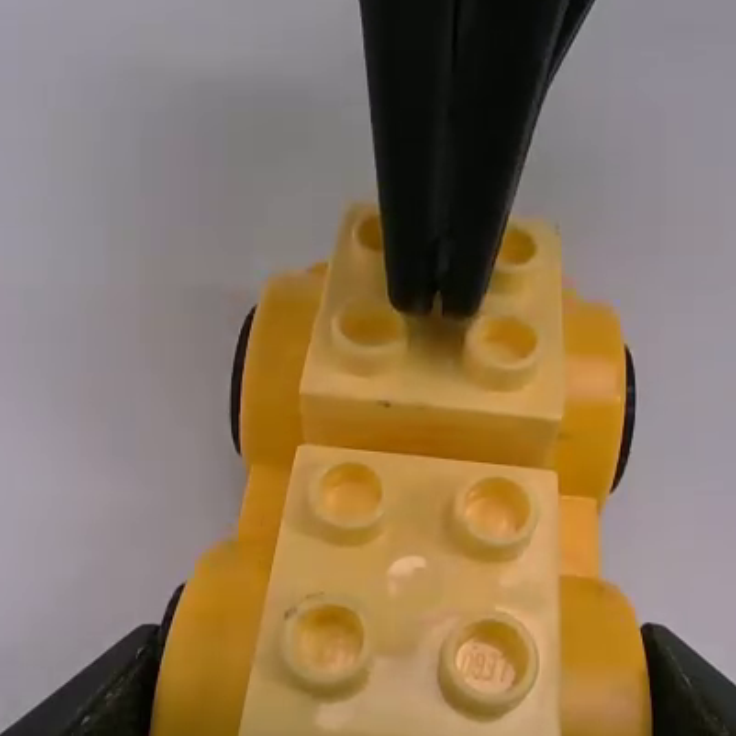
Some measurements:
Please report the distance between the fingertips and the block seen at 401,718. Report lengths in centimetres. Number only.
2.6
